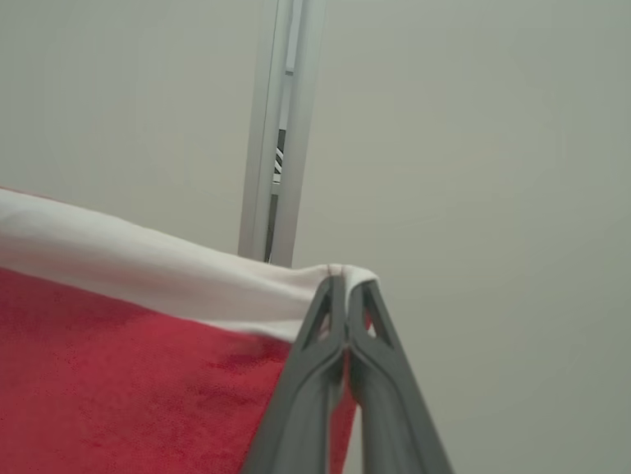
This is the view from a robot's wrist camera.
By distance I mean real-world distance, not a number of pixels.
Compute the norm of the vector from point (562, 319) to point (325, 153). 38.0cm or so.
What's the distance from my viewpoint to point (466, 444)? Roughly 53.9cm.
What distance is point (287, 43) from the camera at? Roughly 52.0cm.
